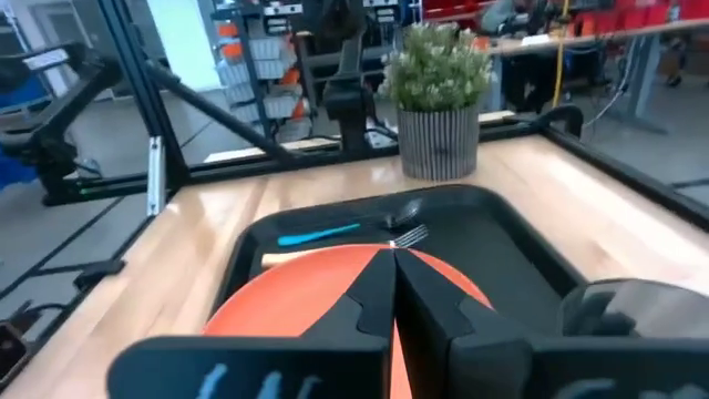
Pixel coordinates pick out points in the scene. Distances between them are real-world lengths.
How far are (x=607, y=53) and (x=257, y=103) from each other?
9.558 ft

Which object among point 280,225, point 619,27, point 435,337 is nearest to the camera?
point 435,337

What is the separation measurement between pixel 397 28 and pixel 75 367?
0.53 meters

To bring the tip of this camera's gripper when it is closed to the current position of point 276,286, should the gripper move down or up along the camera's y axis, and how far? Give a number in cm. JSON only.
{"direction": "down", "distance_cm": 6.8}

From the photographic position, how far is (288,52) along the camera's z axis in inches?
103.13

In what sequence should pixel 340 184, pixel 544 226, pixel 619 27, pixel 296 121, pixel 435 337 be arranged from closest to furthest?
pixel 435 337, pixel 544 226, pixel 340 184, pixel 619 27, pixel 296 121

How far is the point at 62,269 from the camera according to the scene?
213.4 centimetres

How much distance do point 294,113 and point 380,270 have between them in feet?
9.60

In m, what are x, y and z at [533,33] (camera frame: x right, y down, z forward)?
(1.192, -1.129, 2.391)

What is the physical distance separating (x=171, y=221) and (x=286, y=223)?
8.63 inches

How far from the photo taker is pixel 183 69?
4.31 meters

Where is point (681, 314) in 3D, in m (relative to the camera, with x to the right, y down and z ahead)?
(0.162, 0.056, 0.176)

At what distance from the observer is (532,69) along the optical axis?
109.54 inches

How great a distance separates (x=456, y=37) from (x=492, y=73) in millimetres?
73

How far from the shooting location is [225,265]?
447 mm

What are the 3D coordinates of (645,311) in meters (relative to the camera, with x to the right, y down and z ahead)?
(0.150, 0.058, 0.184)

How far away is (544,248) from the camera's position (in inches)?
14.24

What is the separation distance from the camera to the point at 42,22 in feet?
12.63

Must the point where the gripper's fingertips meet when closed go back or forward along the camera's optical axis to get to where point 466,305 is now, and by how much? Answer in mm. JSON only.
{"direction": "back", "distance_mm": 41}

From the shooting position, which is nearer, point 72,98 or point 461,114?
point 461,114

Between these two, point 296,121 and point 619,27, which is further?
point 296,121

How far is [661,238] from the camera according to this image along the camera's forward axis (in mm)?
376

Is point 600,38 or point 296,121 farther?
point 296,121

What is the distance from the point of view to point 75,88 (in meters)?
0.68

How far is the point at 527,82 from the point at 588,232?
286.8 centimetres

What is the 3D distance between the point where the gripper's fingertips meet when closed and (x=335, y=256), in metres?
0.28

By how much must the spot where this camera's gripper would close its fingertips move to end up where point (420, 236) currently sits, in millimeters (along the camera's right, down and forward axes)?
(67, 25, 328)
